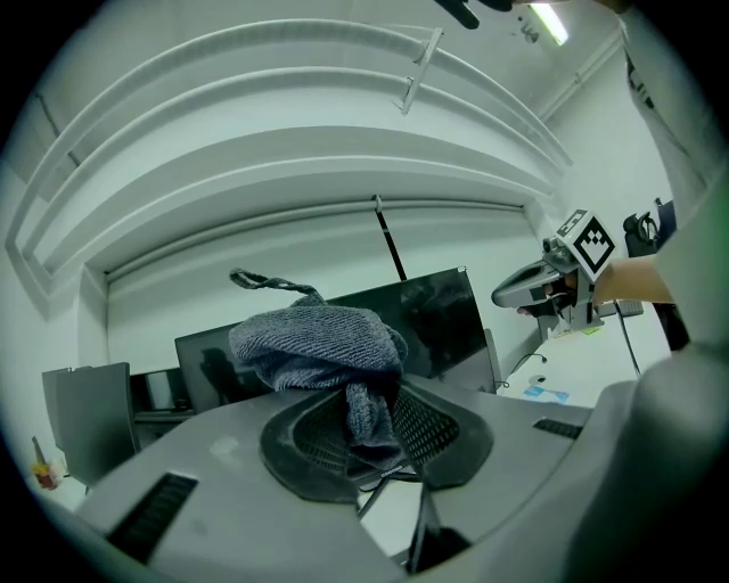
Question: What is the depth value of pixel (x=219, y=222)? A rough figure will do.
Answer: 64cm

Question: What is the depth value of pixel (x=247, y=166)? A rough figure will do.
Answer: 60cm

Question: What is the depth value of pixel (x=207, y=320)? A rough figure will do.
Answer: 57cm

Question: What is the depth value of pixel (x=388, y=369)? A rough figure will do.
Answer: 9cm

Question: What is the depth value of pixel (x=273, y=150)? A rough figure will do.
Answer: 60cm

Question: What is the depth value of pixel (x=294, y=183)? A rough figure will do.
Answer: 63cm

